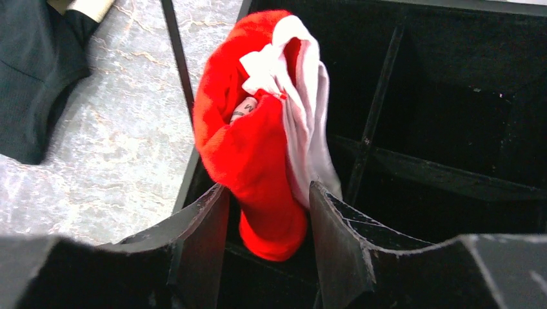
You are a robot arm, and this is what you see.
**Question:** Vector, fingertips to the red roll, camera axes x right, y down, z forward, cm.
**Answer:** (-0.4, -2.2, -3.4)

